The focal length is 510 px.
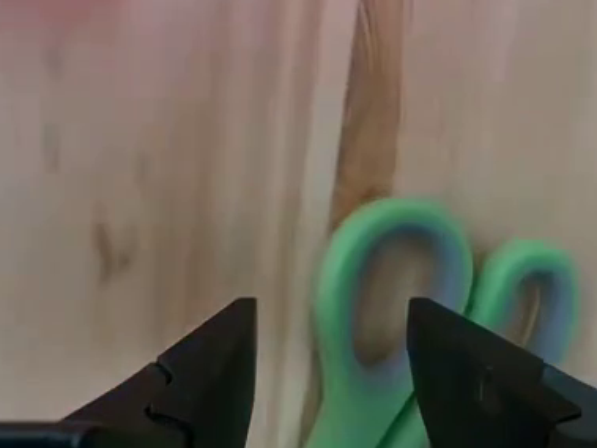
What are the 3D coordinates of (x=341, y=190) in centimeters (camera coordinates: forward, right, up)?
(13.2, 1.1, 0.9)

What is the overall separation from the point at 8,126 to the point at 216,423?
0.081 m

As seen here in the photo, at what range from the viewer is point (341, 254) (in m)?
0.130

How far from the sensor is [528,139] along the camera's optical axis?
0.146 m

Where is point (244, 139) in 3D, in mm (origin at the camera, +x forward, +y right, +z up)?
(123, -13, 20)

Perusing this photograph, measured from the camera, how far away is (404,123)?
134 mm

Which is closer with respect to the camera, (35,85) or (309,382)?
(35,85)

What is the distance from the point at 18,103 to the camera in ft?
0.357

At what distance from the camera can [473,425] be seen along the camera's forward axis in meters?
0.075

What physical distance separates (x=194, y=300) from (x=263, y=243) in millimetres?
22

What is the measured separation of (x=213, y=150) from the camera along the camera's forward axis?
0.121 m

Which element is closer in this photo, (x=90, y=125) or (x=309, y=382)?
(x=90, y=125)

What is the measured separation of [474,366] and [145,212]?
79 mm

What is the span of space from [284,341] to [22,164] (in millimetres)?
75

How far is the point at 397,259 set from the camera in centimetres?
13.7

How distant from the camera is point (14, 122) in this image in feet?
0.358

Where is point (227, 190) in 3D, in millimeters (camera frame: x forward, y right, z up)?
(124, -17, 8)

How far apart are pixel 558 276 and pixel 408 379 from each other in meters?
0.053

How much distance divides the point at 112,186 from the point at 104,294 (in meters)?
0.025

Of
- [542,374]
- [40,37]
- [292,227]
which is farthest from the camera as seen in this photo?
[292,227]

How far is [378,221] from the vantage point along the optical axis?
130mm

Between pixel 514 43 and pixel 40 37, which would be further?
pixel 514 43

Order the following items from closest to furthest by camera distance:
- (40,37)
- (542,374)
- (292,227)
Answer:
(542,374), (40,37), (292,227)
